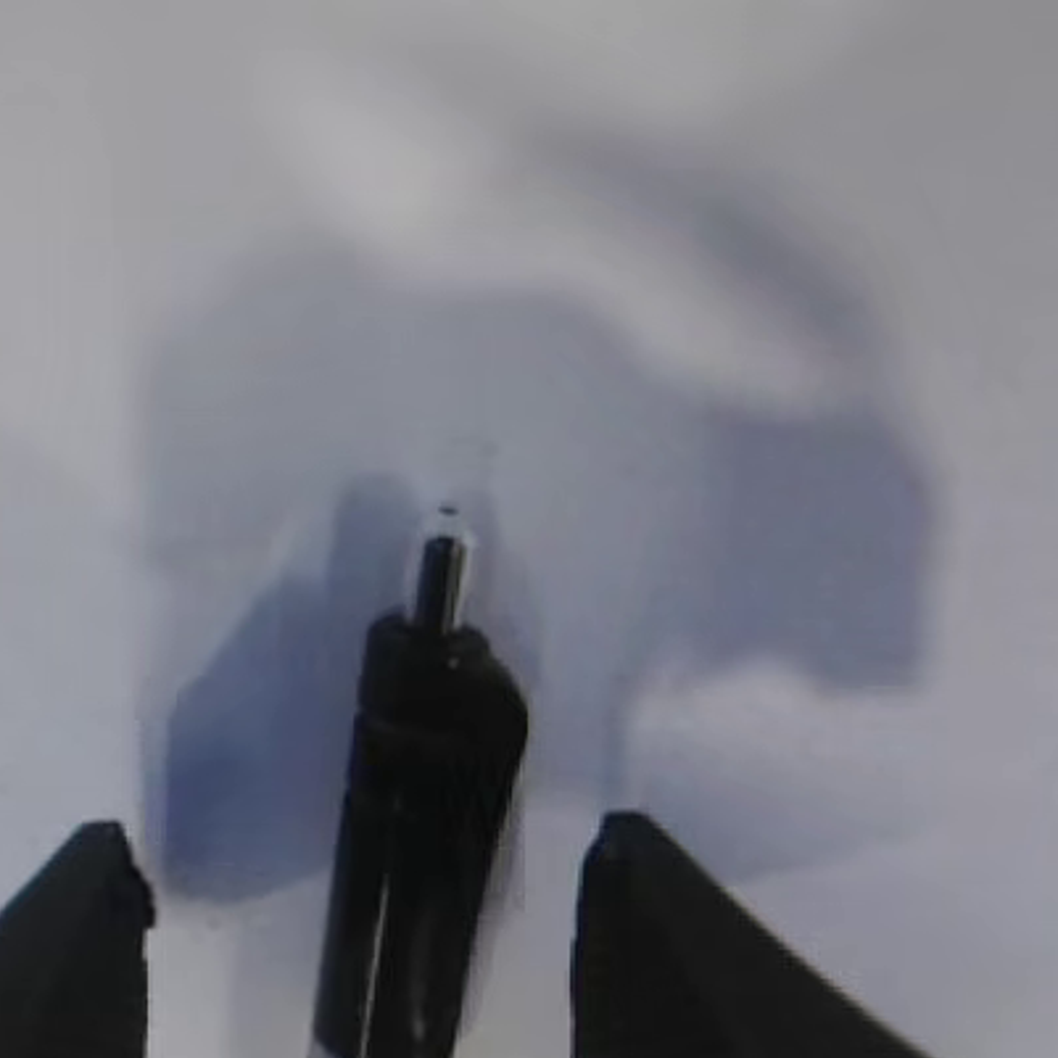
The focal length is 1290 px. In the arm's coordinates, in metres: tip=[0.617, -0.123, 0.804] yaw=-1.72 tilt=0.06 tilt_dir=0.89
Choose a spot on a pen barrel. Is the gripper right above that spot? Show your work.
Pen barrel: pixel (410, 874)
Spot straight below the gripper: (349, 855)
Offset right in the image: about 0.005 m
Offset up in the image: about -0.002 m
Image right, in the arm's axes = (cos(yaw), sin(yaw)) = (cos(-1.72), sin(-1.72)) = (-0.149, -0.989)
Image up, in the arm's axes = (-sin(yaw), cos(yaw)) = (0.989, -0.149)
Move = offset right * image right + offset up * image up = 0.005 * (-0.149, -0.989) + (-0.002) * (0.989, -0.149) = (-0.003, -0.005) m
Goal = tip + move = (0.617, -0.123) + (-0.003, -0.005) = (0.614, -0.128) m
Distance to move = sqrt((-0.003)^2 + (-0.005)^2) = 0.006 m
Lined up (within 0.02 m)? 0.006 < 0.02, so yes
